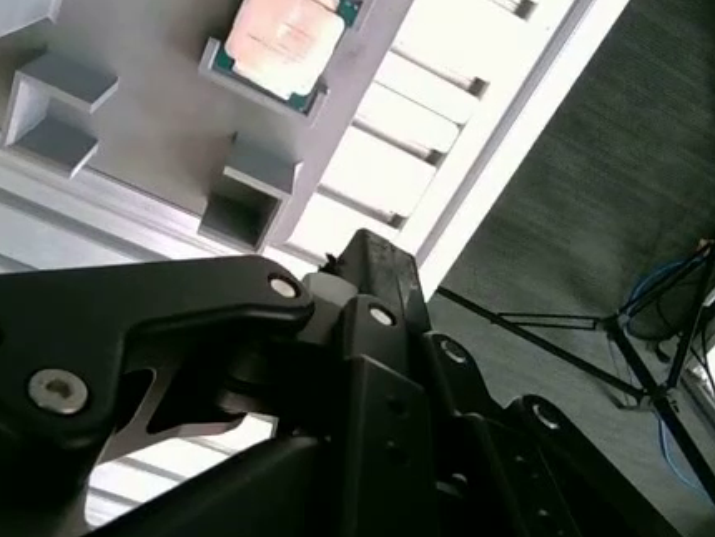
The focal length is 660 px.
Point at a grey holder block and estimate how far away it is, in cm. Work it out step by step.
Location: (52, 83)
Edges: (38, 160), (74, 62)
Apparent size = √((74 − 38)² + (160 − 62)²) = 104 px
True size ≈ 4.8 cm
Distance from the camera = focal length × true size ÷ apparent size = 660 × 4.8 ÷ 104 = 30.5 cm
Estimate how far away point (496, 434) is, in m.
0.10
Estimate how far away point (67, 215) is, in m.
0.35
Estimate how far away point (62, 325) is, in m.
0.08
